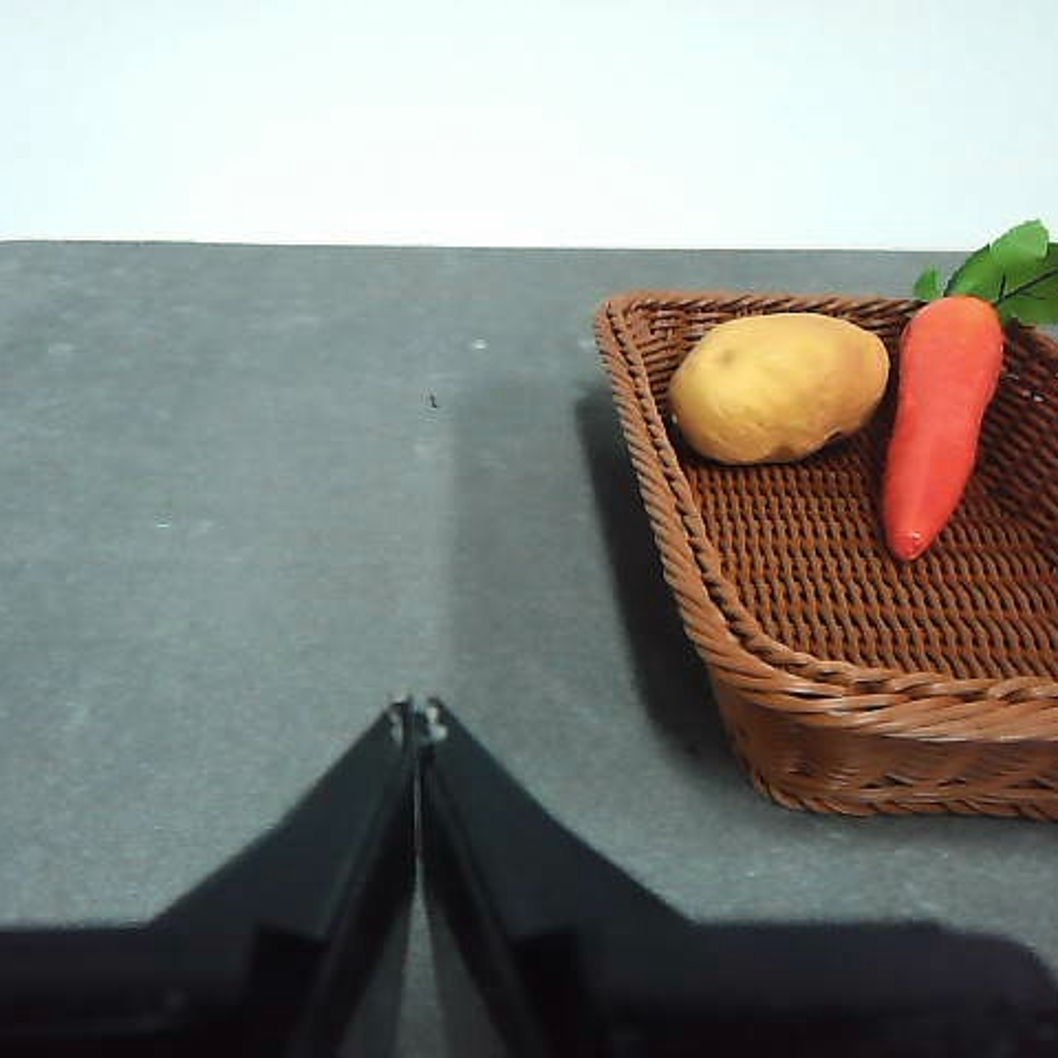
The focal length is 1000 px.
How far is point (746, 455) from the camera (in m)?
0.408
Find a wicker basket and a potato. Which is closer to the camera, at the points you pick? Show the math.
Wicker basket: pixel (937, 682), depth ≈ 21.6 cm
Potato: pixel (776, 384), depth ≈ 39.5 cm
Depths: 21.6 < 39.5
Closer: wicker basket
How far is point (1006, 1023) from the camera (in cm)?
5.2
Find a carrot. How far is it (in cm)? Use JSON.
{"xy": [1026, 276], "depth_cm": 42.6}
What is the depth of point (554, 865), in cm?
8.7
